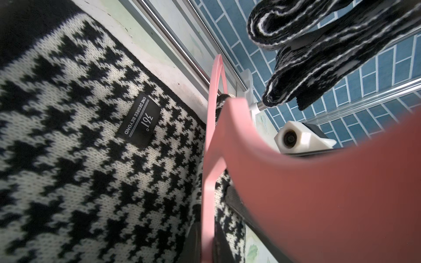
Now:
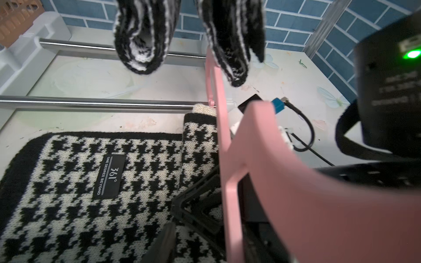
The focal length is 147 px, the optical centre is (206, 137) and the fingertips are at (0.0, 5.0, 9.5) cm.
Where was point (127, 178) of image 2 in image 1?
[158, 135]
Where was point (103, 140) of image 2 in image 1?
[142, 73]
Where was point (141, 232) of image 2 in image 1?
[160, 203]
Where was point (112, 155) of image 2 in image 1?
[149, 99]
